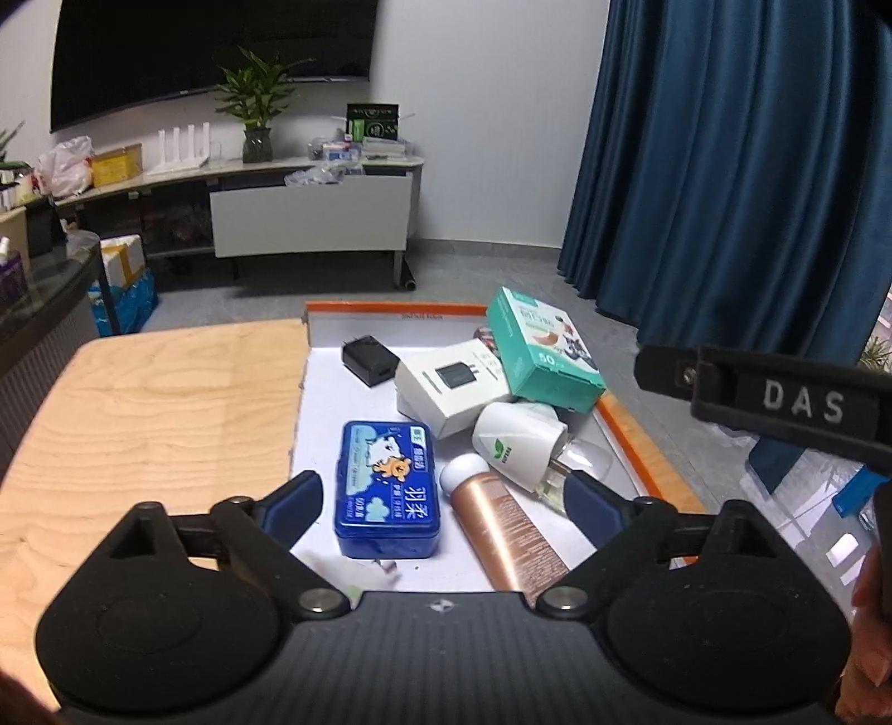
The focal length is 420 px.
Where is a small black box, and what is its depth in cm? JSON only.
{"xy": [367, 358], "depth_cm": 35.3}
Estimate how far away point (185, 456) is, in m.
0.265
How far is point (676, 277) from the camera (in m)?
1.134
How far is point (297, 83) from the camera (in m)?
1.186
